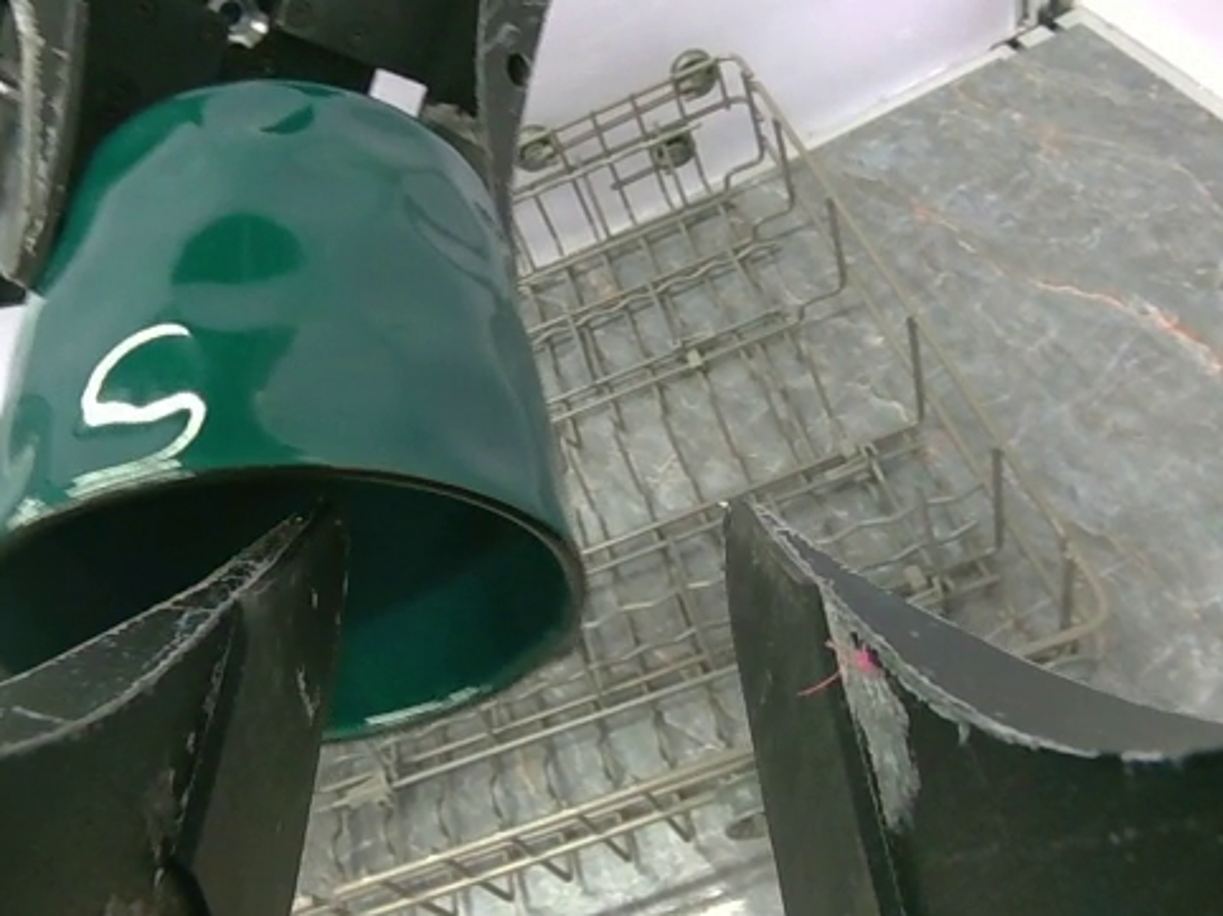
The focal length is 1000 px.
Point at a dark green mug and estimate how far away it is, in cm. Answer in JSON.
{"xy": [275, 326], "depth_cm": 12.4}
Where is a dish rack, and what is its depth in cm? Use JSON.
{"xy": [732, 343], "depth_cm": 62.3}
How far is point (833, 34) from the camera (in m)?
0.73
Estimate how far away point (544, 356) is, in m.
0.68
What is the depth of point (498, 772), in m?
0.51
